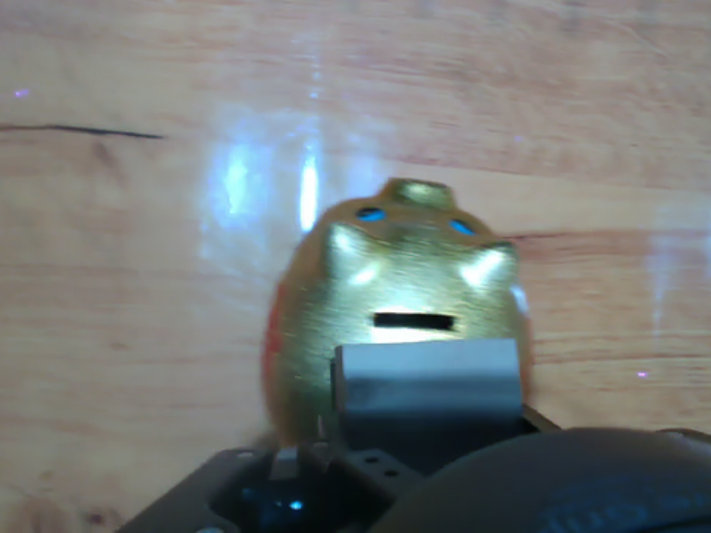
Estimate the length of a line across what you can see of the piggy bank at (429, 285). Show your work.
True size ≈ 12.1 cm
Edges: (266, 334), (518, 259)
Apparent size = √((518 - 266)² + (334 - 259)²) = 263 px
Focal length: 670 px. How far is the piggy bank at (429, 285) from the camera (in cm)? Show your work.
Distance = focal length · true size / apparent size = 670 · 12.1 / 263 = 30.8 cm
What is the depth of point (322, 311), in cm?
29.5
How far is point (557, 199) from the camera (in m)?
0.406
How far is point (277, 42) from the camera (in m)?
0.406
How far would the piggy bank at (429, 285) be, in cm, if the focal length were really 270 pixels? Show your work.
Distance = focal length · true size / apparent size = 270 · 12.1 / 263 = 12.4 cm
